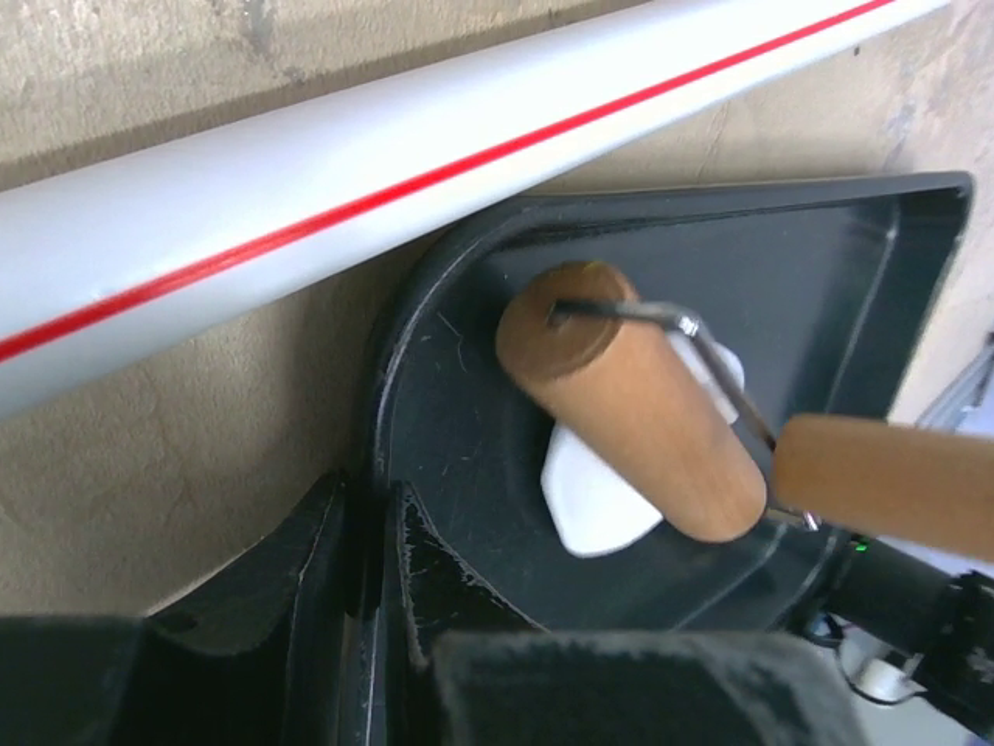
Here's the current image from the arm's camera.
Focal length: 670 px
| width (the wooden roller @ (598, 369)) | 2.7 cm |
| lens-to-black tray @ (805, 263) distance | 25.3 cm |
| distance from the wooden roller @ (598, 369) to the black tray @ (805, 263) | 17.4 cm |
